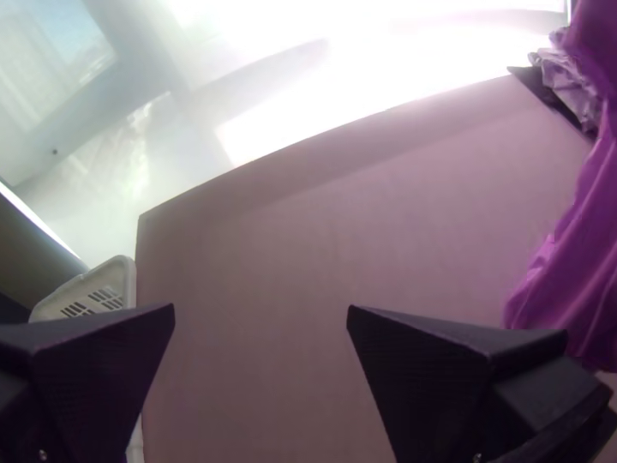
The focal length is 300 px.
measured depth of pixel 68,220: 23.5 inches.
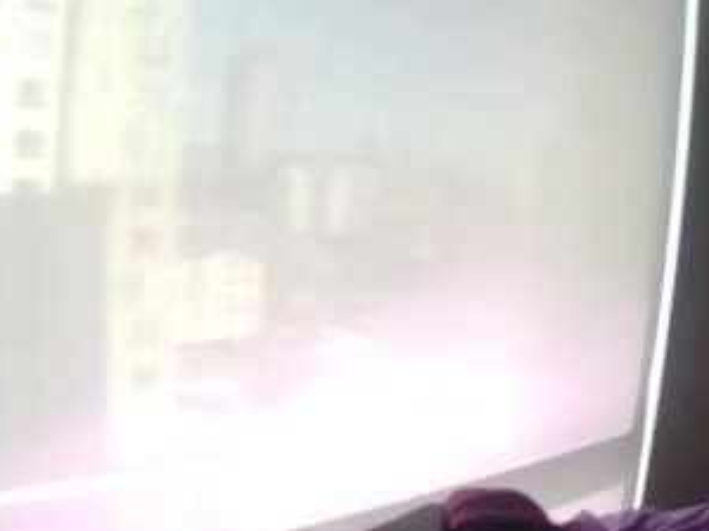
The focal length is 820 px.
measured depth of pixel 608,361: 48.7 inches.
